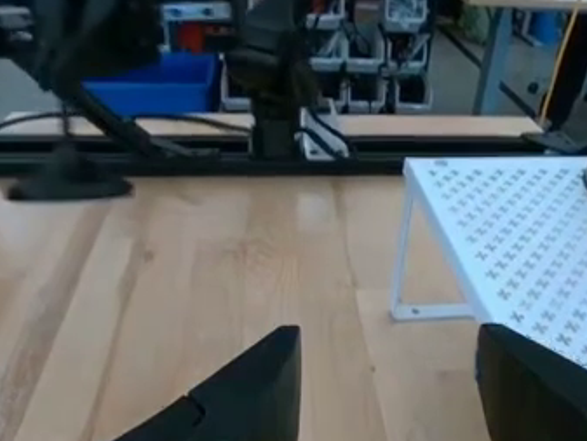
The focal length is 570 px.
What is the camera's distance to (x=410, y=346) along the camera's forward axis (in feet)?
1.394

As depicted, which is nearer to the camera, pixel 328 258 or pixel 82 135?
pixel 328 258

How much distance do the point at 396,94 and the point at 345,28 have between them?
1.050ft

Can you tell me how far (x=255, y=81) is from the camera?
0.598m

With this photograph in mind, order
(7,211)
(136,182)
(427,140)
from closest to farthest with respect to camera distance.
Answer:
1. (7,211)
2. (136,182)
3. (427,140)

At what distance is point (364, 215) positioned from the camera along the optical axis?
587 millimetres

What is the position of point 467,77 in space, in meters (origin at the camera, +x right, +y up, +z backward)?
(1.039, 0.847, -3.316)

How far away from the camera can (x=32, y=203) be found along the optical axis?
23.57 inches

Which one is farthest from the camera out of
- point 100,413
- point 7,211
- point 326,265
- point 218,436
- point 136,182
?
point 136,182

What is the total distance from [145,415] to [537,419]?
0.338 meters

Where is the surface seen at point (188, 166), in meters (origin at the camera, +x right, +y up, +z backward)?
(-0.116, 0.060, -0.646)

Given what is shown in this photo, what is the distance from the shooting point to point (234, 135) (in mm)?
707

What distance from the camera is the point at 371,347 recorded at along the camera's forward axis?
16.66 inches

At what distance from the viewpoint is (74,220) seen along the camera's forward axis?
57.4 centimetres

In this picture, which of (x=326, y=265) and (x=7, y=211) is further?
(x=7, y=211)

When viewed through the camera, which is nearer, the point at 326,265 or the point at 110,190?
the point at 326,265

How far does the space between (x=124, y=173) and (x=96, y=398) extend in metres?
0.320

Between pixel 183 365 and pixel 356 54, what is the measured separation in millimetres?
1986

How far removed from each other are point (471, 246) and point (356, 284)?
0.641 ft

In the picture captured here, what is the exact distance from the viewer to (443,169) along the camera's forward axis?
0.378m

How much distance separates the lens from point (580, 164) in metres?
0.390

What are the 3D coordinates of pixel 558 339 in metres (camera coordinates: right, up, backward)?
(0.118, -0.053, -0.240)

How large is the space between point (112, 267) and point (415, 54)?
1911 mm
